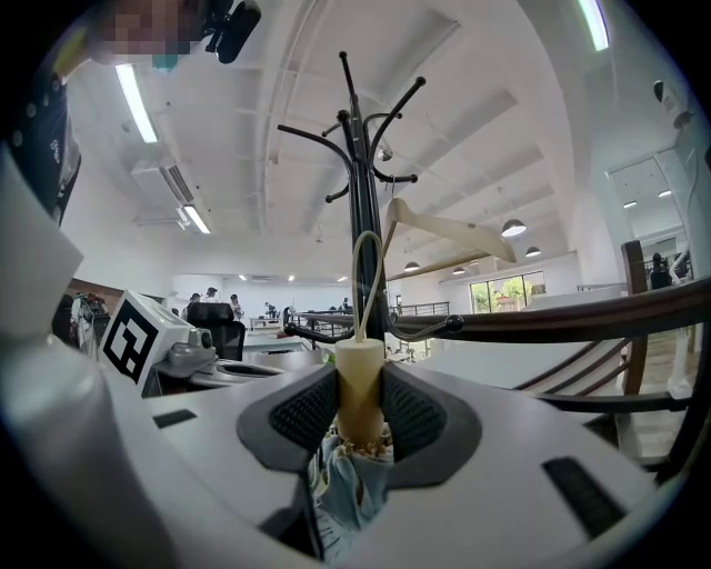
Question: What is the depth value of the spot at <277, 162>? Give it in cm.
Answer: About 231.0 cm.

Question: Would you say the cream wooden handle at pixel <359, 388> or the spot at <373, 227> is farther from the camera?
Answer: The spot at <373, 227>.

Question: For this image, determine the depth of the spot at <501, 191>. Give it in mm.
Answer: About 2918 mm.

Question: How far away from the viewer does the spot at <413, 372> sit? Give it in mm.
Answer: About 89 mm.

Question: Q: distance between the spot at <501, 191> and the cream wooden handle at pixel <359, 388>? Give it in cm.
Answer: About 489.2 cm.

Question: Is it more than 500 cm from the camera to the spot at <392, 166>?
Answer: No.

